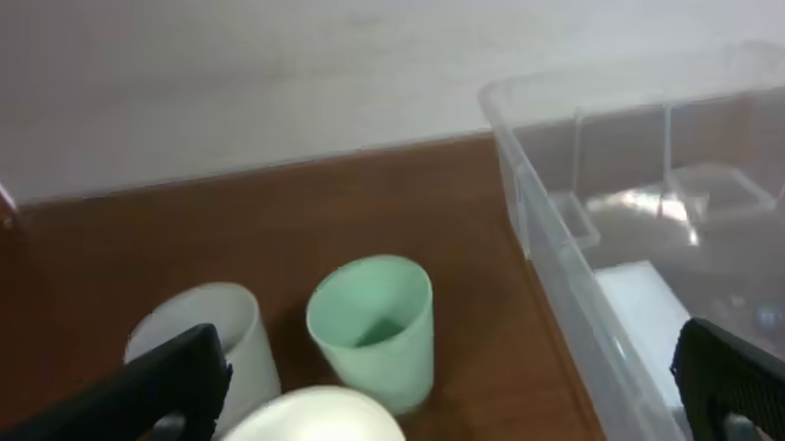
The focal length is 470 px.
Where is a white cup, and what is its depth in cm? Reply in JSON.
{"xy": [219, 303], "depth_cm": 32.3}
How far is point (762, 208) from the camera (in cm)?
44.0
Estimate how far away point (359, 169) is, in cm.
60.8
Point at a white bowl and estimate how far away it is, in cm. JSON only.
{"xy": [319, 412], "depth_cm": 28.3}
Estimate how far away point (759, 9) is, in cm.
59.8
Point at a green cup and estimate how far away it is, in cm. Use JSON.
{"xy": [369, 311], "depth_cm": 33.5}
